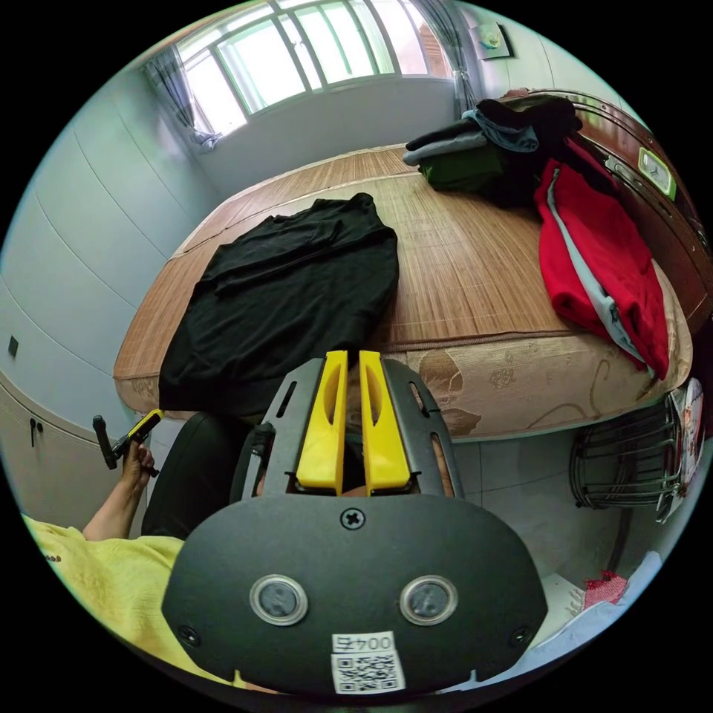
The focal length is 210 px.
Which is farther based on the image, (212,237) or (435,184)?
(212,237)

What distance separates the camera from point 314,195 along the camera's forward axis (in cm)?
74.2

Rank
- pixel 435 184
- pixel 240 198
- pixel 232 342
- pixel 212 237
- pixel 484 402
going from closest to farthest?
pixel 484 402
pixel 232 342
pixel 435 184
pixel 212 237
pixel 240 198

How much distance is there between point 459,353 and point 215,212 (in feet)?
6.67

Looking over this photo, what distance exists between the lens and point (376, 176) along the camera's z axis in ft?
2.32

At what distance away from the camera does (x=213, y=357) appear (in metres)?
0.41

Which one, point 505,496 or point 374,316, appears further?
point 505,496

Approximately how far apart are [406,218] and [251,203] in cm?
112.9

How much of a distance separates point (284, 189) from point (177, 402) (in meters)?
1.23

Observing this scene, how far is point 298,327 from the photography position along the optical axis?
0.39m

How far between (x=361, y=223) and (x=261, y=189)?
1.34m

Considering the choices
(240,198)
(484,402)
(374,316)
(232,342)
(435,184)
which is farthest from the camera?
(240,198)

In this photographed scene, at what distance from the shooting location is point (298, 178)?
1001 millimetres

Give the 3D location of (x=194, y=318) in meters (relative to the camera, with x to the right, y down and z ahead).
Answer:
(-0.488, -0.134, 0.519)

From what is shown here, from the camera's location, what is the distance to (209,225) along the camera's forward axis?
1076mm

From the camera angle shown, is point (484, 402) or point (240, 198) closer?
point (484, 402)

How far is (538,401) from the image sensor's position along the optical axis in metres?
0.27

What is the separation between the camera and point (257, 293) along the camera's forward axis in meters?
0.48

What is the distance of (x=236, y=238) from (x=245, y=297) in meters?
0.52

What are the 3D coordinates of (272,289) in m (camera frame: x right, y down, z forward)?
(-0.202, -0.182, 0.474)

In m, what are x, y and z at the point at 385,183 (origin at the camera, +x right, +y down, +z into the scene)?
(0.127, -0.717, 0.646)

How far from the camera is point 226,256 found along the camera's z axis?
64.8cm

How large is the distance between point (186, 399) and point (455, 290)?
2.205ft
